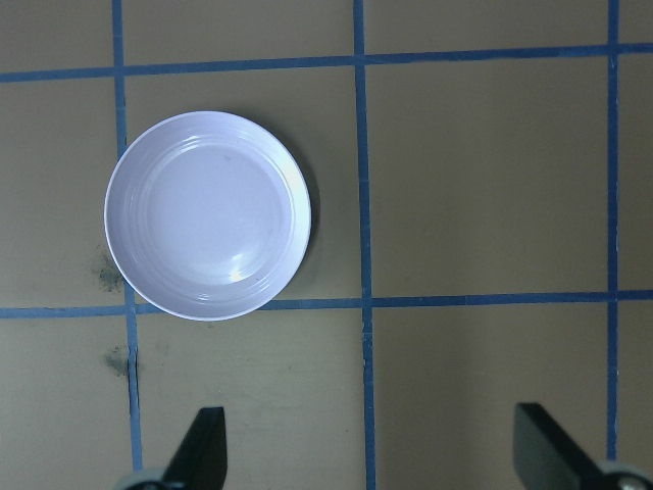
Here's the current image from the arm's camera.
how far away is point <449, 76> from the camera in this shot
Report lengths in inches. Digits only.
18.2
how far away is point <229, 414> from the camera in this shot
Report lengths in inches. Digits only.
19.1
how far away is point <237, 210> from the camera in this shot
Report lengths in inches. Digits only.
18.7
